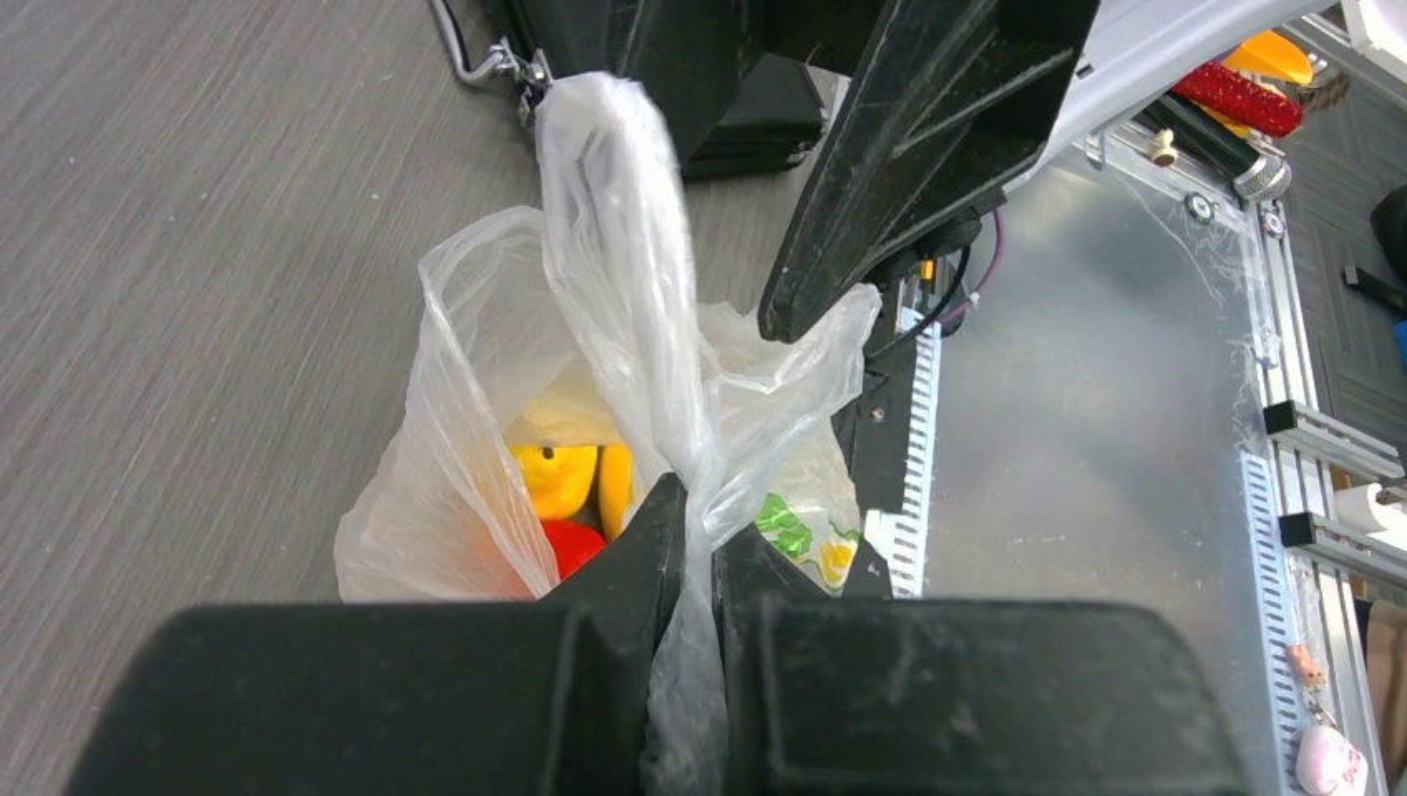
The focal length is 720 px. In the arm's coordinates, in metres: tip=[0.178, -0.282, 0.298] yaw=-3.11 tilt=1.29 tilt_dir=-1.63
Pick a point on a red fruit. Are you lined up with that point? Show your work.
Red fruit: pixel (573, 539)
Spot straight below the gripper: (529, 622)
Offset right in the image ≈ 0.014 m
Offset up in the image ≈ 0.039 m
Image right, in the arm's axes = (cos(yaw), sin(yaw)) = (cos(-3.11), sin(-3.11)) = (-1.000, -0.032)
Image up, in the arm's axes = (-sin(yaw), cos(yaw)) = (0.032, -1.000)
Move = offset right × image right + offset up × image up = 0.014 × (-1.000, -0.032) + 0.039 × (0.032, -1.000) = (-0.013, -0.039) m
Target = tip + move = (0.178, -0.282) + (-0.013, -0.039) = (0.165, -0.321) m
Length of the move = √((-0.013)² + (-0.039)²) = 0.041 m
Lined up (within 0.02 m)? 0.041 ≥ 0.02, so no
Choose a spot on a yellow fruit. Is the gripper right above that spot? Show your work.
Yellow fruit: pixel (559, 468)
Spot straight below the gripper: (529, 622)
Offset right in the image ≈ 0.005 m
Offset up in the image ≈ 0.079 m
Image right, in the arm's axes = (cos(yaw), sin(yaw)) = (cos(-3.11), sin(-3.11)) = (-1.000, -0.032)
Image up, in the arm's axes = (-sin(yaw), cos(yaw)) = (0.032, -1.000)
Move = offset right × image right + offset up × image up = 0.005 × (-1.000, -0.032) + 0.079 × (0.032, -1.000) = (-0.002, -0.079) m
Target = tip + move = (0.178, -0.282) + (-0.002, -0.079) = (0.176, -0.361) m
Length of the move = √((-0.002)² + (-0.079)²) = 0.079 m
Lined up (within 0.02 m)? 0.079 ≥ 0.02, so no
